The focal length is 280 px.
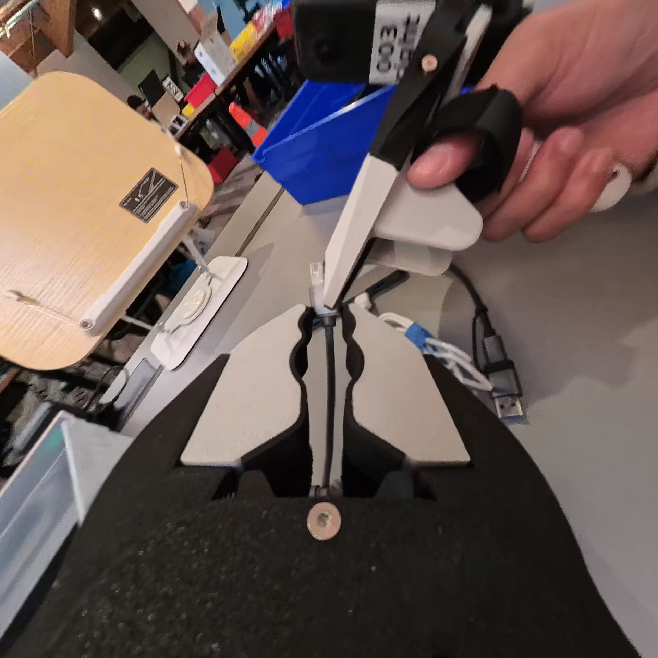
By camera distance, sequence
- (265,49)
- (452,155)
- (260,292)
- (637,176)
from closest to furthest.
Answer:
1. (452,155)
2. (637,176)
3. (260,292)
4. (265,49)

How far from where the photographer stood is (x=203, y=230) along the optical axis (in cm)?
214.1

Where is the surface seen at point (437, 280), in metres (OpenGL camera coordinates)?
(0.094, 0.043, -0.241)

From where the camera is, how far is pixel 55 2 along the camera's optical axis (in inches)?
191.55

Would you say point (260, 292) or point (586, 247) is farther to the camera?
point (260, 292)

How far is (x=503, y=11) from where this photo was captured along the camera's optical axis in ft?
0.451

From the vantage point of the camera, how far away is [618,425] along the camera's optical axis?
137mm

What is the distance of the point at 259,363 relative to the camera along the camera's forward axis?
0.090 metres

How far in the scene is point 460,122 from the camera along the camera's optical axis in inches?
4.16

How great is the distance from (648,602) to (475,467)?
130 mm

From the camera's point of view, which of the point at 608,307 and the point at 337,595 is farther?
the point at 608,307

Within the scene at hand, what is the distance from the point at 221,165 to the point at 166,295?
8.737 ft

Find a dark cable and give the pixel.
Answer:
(330, 359)

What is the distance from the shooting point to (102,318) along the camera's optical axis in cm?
33.6

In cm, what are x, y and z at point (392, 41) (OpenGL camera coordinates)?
(3.6, 16.3, -15.6)

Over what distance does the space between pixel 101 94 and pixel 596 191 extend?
543 mm

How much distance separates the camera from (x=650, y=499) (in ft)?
0.396

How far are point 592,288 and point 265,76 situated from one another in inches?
241.64
